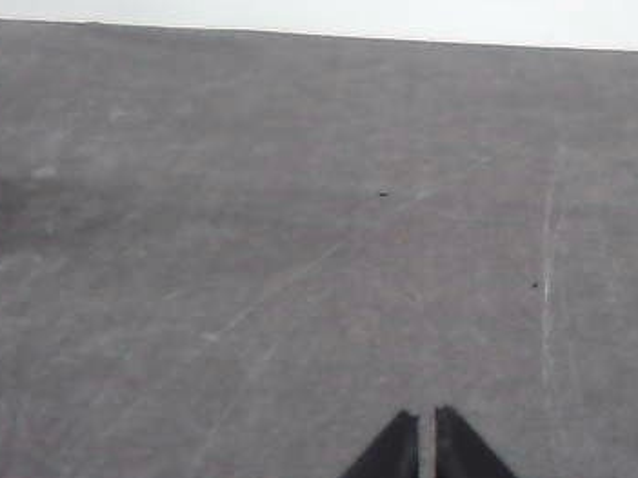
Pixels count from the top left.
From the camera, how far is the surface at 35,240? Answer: 41.3 cm
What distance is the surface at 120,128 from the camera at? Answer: 53.1 cm
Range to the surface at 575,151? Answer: 51.2 cm
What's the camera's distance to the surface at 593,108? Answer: 57.7 cm
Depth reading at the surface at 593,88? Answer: 61.6 cm
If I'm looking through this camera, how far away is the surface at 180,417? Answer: 30.6 cm
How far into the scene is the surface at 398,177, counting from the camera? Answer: 47.7 cm
